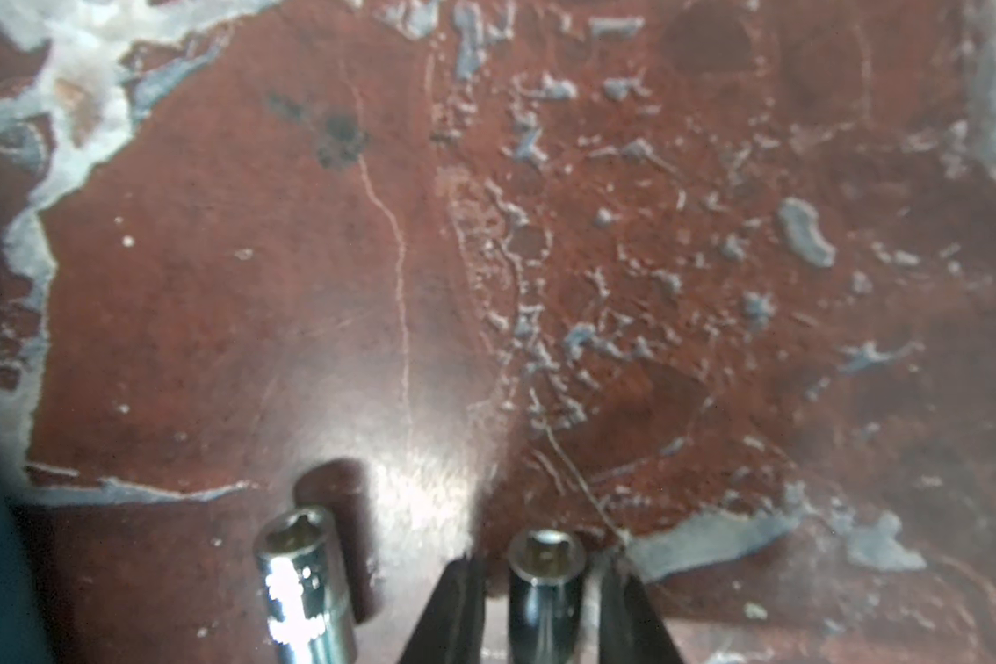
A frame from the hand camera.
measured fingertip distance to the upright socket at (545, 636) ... 8 millimeters
